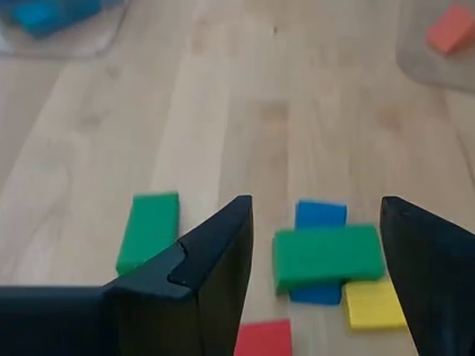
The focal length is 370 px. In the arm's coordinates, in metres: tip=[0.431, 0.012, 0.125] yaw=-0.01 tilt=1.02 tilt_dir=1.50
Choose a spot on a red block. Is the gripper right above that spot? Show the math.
Red block: pixel (263, 338)
Going straight down, the gripper lands at: (284, 315)
Error right in the image ≈ -0.010 m
Error up in the image ≈ -0.011 m
Image right, in the arm's axes = (cos(yaw), sin(yaw)) = (cos(-0.01), sin(-0.01)) = (1.000, -0.010)
Image up, in the arm's axes = (-sin(yaw), cos(yaw)) = (0.010, 1.000)
Move = error right × image right + error up × image up = -0.010 × (1.000, -0.010) + (-0.011) × (0.010, 1.000) = (-0.010, -0.011) m
Target = tip + move = (0.431, 0.012) + (-0.010, -0.011) = (0.421, 0.001) m
Distance to move = √((-0.010)² + (-0.011)²) = 0.015 m
Lined up (within 0.02 m)? 0.015 < 0.02, so yes
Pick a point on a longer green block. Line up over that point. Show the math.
Longer green block: pixel (321, 255)
Going straight down, the gripper lands at: (284, 315)
Error right in the image ≈ 0.021 m
Error up in the image ≈ 0.030 m
Image right, in the arm's axes = (cos(yaw), sin(yaw)) = (cos(-0.01), sin(-0.01)) = (1.000, -0.010)
Image up, in the arm's axes = (-sin(yaw), cos(yaw)) = (0.010, 1.000)
Move = error right × image right + error up × image up = 0.021 × (1.000, -0.010) + 0.030 × (0.010, 1.000) = (0.021, 0.030) m
Target = tip + move = (0.431, 0.012) + (0.021, 0.030) = (0.452, 0.042) m
Distance to move = √(0.021² + 0.030²) = 0.037 m
Already lined up (within 0.02 m)? 0.037 ≥ 0.02, so no
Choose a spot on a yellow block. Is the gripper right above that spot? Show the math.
Yellow block: pixel (369, 297)
Going straight down, the gripper lands at: (284, 315)
Error right in the image ≈ 0.050 m
Error up in the image ≈ 0.012 m
Image right, in the arm's axes = (cos(yaw), sin(yaw)) = (cos(-0.01), sin(-0.01)) = (1.000, -0.010)
Image up, in the arm's axes = (-sin(yaw), cos(yaw)) = (0.010, 1.000)
Move = error right × image right + error up × image up = 0.050 × (1.000, -0.010) + 0.012 × (0.010, 1.000) = (0.050, 0.011) m
Target = tip + move = (0.431, 0.012) + (0.050, 0.011) = (0.481, 0.023) m
Distance to move = √(0.050² + 0.011²) = 0.051 m
Lined up (within 0.02 m)? 0.051 ≥ 0.02, so no
